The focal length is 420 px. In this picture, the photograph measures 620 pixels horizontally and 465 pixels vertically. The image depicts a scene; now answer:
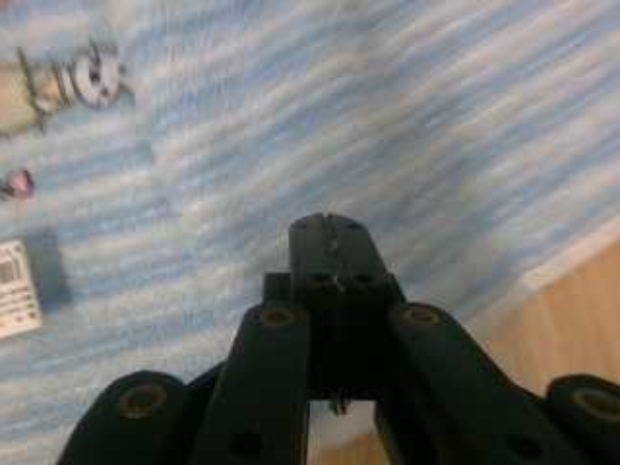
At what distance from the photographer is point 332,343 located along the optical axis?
81 millimetres

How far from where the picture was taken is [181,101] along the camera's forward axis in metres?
0.134

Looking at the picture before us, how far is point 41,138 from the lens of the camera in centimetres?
12.8

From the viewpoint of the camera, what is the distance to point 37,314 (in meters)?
0.128

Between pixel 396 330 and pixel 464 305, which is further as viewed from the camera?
pixel 464 305

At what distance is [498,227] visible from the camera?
0.482 feet

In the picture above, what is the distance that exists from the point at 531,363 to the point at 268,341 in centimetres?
11.9

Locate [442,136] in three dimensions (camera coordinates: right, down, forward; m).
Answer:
(0.044, -0.032, 0.145)

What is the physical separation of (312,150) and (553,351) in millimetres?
107

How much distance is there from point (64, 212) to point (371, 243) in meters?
0.099

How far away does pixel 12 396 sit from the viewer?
12.7cm

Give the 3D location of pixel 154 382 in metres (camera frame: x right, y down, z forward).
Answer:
(-0.023, 0.022, 0.060)

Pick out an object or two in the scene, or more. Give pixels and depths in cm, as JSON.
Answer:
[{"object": "towel", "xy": [454, 117], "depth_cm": 14.5}]

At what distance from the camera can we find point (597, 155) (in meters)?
0.151

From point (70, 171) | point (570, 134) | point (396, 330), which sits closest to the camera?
point (396, 330)

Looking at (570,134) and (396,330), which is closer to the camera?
(396,330)

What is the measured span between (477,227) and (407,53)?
63 mm

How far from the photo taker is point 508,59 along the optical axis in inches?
5.82
